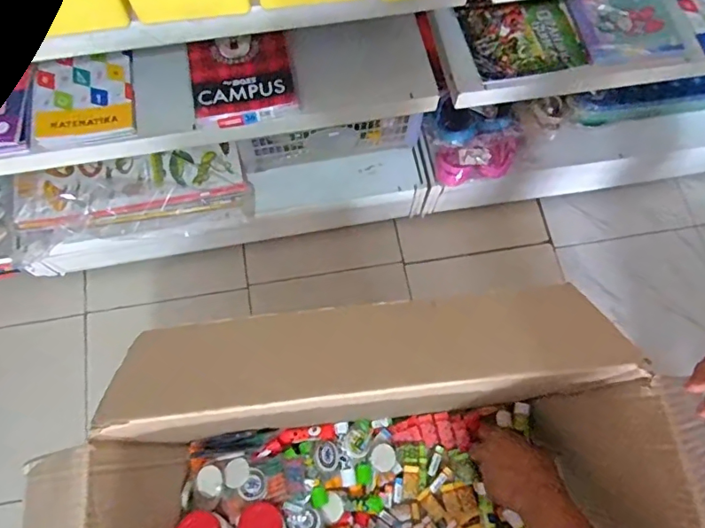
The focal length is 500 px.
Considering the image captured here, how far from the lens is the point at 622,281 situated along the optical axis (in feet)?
4.268

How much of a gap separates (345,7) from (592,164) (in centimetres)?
76.6

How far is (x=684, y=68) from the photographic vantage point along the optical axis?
951 millimetres

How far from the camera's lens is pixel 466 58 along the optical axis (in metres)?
0.944

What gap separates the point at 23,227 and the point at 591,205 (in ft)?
4.500

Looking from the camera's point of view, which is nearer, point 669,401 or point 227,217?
point 669,401

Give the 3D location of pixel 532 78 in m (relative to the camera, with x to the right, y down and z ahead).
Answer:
(0.333, -0.344, 0.931)

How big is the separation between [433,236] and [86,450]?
1024 millimetres

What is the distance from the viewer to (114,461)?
455mm

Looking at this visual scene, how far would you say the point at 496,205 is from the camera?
132.9 centimetres

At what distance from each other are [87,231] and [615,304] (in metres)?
1.261

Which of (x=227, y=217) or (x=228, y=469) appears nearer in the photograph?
(x=228, y=469)

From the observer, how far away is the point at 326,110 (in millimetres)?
925

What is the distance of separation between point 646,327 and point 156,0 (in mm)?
1274

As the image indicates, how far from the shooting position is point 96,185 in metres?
1.075

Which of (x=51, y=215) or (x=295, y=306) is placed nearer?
(x=51, y=215)

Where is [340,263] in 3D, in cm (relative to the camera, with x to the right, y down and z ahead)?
(-3.0, -0.1, 129.8)

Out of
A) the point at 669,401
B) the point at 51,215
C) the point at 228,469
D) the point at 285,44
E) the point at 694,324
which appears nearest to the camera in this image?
the point at 669,401

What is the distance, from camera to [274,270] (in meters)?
1.269

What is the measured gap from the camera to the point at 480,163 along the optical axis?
1.116m

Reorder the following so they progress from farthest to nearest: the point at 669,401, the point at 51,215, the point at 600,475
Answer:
the point at 51,215
the point at 600,475
the point at 669,401

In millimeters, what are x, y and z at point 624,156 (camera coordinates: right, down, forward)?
(644, -255, 1191)

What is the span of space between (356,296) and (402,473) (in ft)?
2.114
